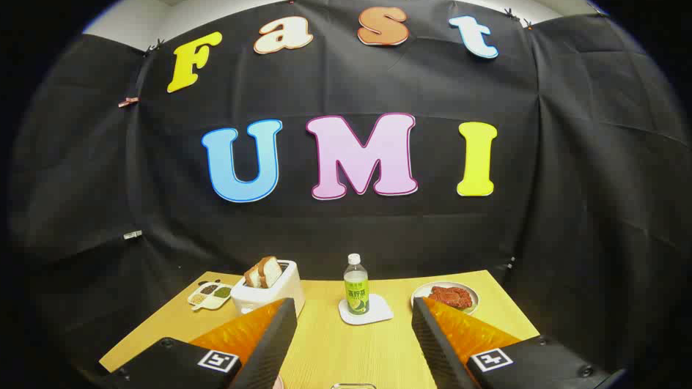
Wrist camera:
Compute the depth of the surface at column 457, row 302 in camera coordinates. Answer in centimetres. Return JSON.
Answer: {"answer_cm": 53.1}
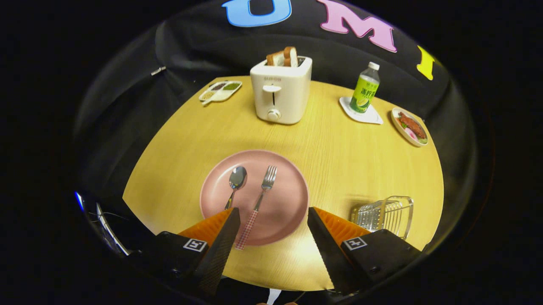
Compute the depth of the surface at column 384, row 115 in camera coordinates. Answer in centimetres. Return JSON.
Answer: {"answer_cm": 38.2}
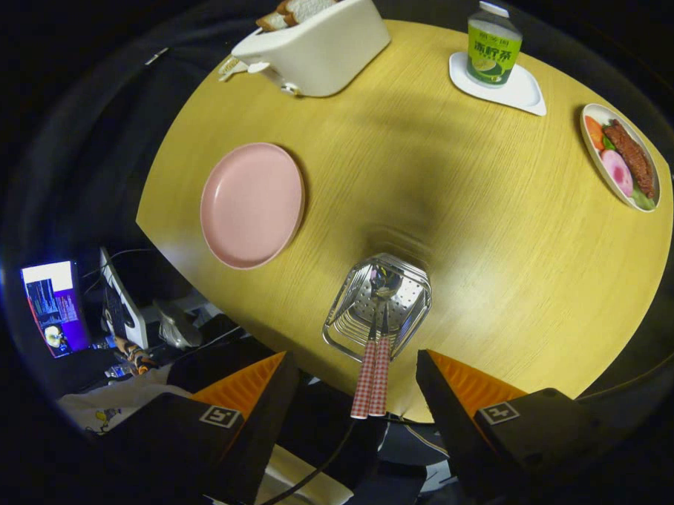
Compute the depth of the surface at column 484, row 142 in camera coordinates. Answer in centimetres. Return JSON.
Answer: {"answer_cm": 23.2}
